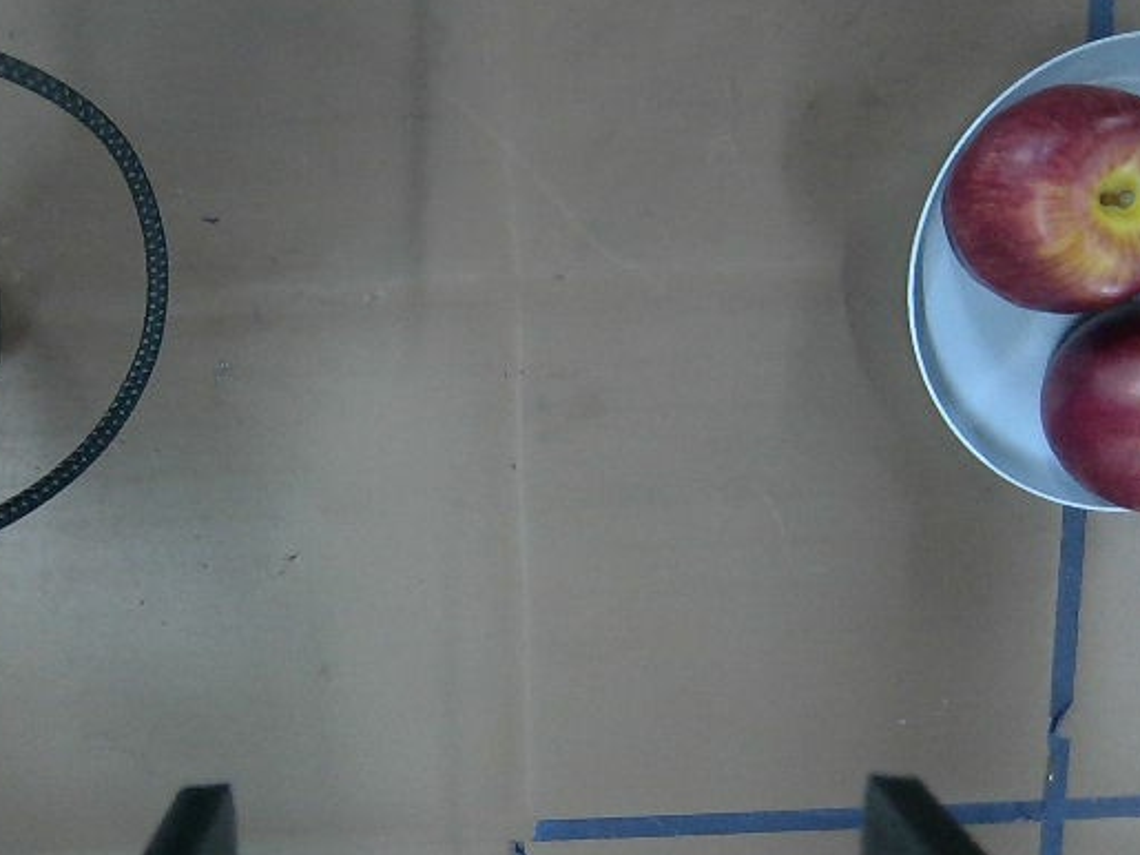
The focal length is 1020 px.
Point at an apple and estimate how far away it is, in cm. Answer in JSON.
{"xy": [1054, 207], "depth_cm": 33.9}
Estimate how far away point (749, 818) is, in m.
0.449
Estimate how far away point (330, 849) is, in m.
0.451
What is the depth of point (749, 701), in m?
0.440
